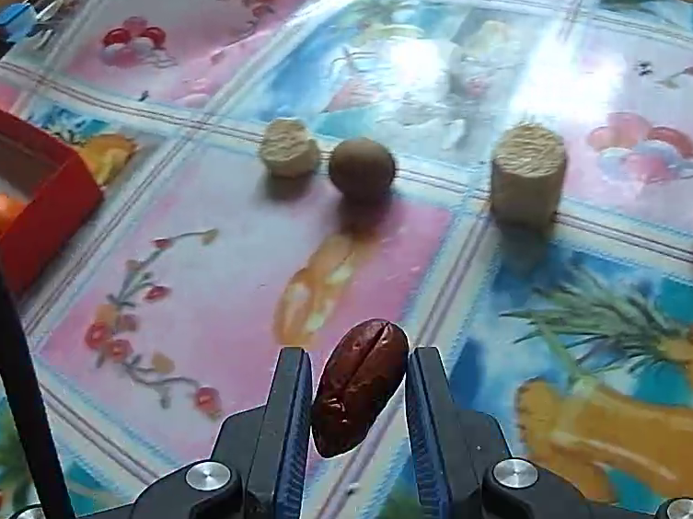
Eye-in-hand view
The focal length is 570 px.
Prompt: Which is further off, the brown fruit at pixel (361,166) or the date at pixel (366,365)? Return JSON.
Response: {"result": "brown fruit"}

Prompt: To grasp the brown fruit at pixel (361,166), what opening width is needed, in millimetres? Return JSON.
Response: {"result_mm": 25}

